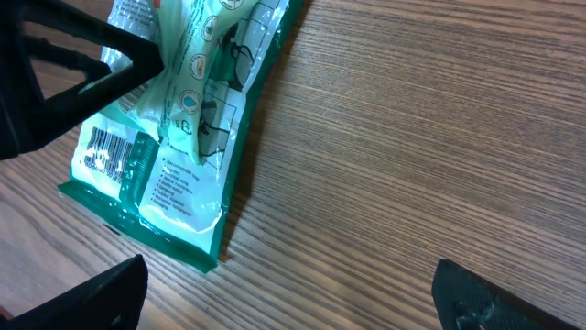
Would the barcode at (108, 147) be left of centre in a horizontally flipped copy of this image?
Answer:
no
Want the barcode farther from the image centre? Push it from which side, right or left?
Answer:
right
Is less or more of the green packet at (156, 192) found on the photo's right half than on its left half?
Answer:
less
